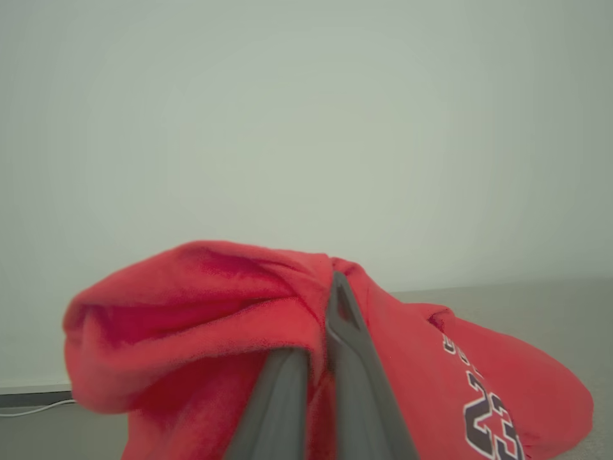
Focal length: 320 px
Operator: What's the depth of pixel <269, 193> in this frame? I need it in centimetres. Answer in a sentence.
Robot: In this image, the depth of pixel <269, 193> is roughly 67.5 centimeters.
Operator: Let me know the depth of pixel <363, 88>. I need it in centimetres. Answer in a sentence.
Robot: The z-distance from the camera to pixel <363, 88> is 61.8 centimeters.
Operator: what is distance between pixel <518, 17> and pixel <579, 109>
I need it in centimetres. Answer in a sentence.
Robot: The direct distance between pixel <518, 17> and pixel <579, 109> works out to 23.5 centimeters.
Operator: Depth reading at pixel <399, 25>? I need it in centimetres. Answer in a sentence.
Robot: The camera sees pixel <399, 25> at a depth of 58.7 centimeters.
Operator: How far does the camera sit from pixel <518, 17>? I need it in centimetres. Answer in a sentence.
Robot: Measured from the camera, pixel <518, 17> is 58.8 centimeters away.
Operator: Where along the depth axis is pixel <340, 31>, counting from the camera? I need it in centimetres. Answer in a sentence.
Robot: In this image, the depth of pixel <340, 31> is roughly 58.7 centimeters.
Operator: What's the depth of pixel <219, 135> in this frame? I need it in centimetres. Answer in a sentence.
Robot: The camera's distance to pixel <219, 135> comes out to 63.3 centimeters.
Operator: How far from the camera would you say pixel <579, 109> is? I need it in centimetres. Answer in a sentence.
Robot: The z-distance from the camera to pixel <579, 109> is 64.3 centimeters.
